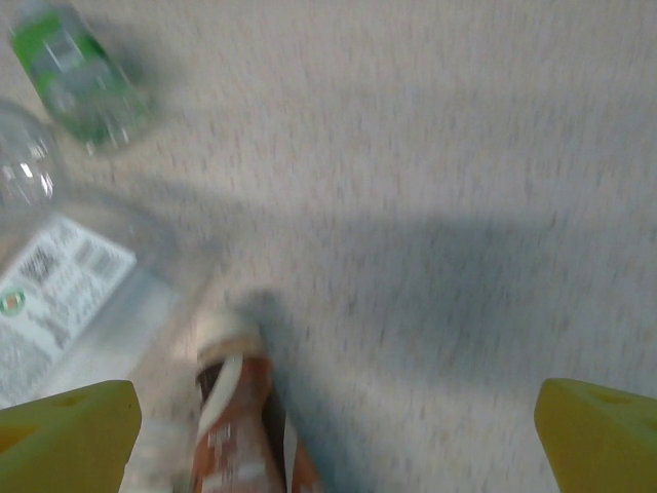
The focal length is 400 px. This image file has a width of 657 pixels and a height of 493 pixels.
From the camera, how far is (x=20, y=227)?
0.205 meters

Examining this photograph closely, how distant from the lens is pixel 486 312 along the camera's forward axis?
0.704ft

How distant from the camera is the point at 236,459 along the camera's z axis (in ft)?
0.509

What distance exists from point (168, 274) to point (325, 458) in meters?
0.142

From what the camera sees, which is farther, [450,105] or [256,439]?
[450,105]

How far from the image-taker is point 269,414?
17.3 cm

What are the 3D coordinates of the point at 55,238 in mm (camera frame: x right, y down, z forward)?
(-142, -6, 206)

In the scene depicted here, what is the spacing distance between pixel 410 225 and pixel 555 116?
0.417ft

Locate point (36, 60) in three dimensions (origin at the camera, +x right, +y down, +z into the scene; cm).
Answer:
(-19.9, -12.9, 27.0)

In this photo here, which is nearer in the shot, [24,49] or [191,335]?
[191,335]

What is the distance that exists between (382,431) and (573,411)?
0.132m

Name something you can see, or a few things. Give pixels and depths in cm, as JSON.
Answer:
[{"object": "brown bottle", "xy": [242, 420], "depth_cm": 16.7}]

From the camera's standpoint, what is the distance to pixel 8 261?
206 millimetres

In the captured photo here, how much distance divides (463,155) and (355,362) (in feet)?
0.489

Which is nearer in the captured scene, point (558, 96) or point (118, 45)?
point (558, 96)

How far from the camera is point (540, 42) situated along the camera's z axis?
295 millimetres

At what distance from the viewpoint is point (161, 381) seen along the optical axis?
8.69 inches

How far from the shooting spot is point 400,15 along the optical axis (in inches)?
12.88
